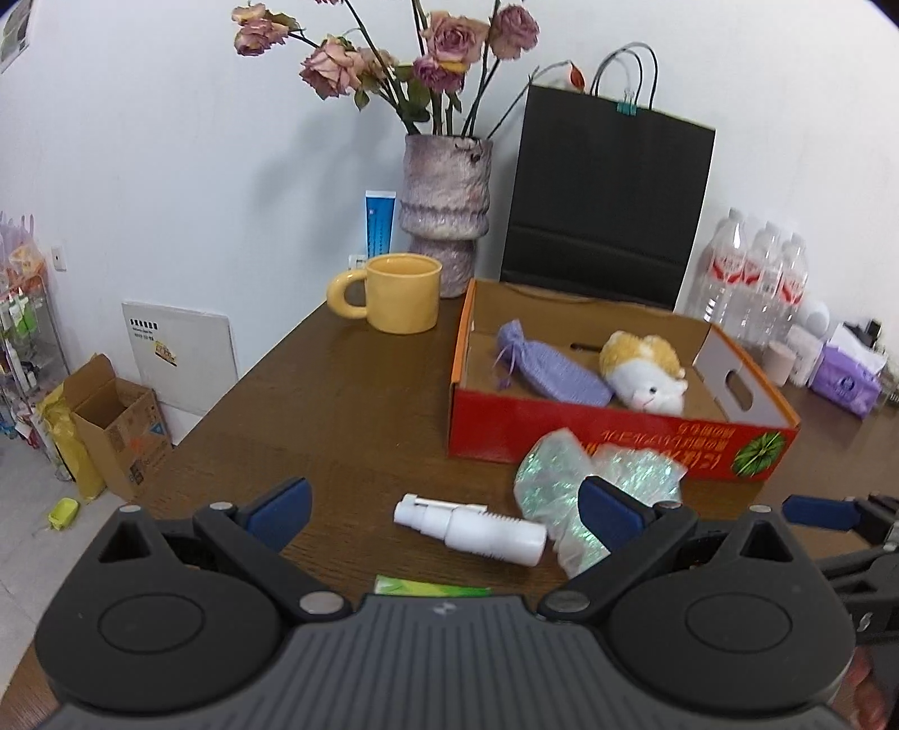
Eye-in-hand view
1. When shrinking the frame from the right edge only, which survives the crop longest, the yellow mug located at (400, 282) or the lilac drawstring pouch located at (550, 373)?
the yellow mug
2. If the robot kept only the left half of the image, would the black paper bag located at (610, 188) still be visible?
no
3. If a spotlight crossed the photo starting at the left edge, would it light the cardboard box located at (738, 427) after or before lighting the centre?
after
